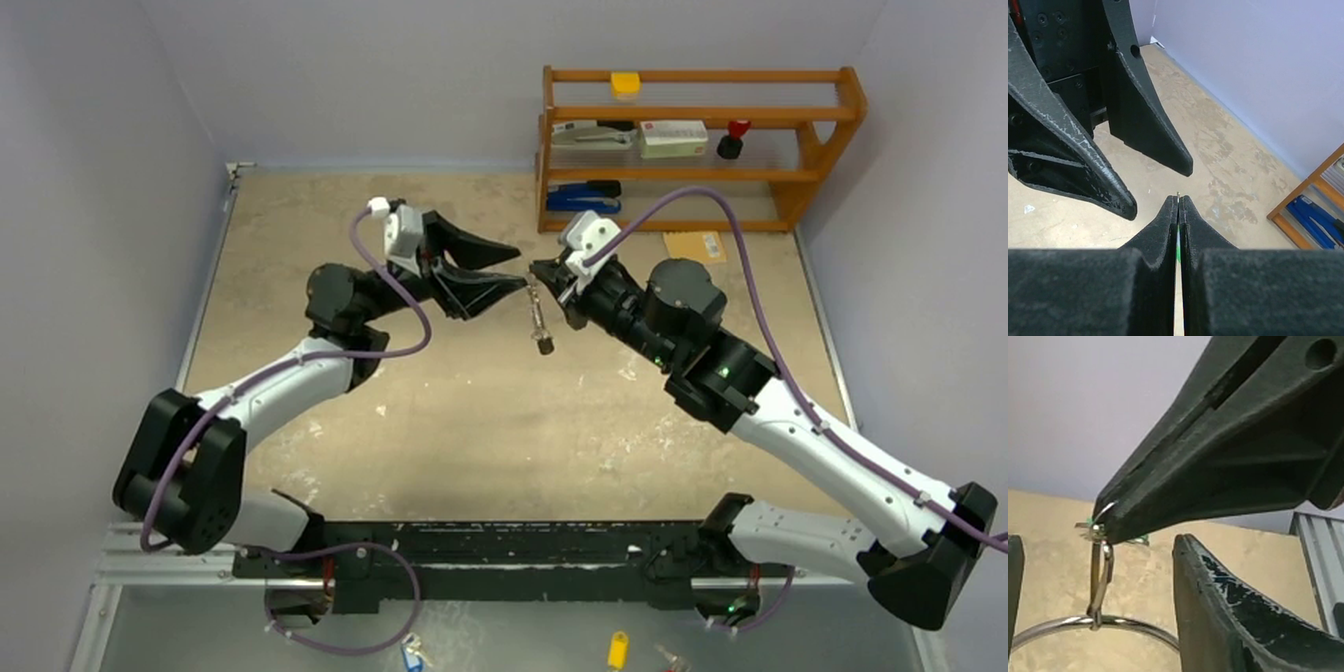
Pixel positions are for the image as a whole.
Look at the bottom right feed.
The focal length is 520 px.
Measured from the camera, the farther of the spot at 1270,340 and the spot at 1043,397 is the spot at 1043,397.
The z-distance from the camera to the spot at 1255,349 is 15.7 centimeters.
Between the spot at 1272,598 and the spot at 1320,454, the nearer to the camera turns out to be the spot at 1320,454.
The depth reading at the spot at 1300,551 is 76.0 centimeters.
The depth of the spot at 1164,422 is 15.8 centimeters.
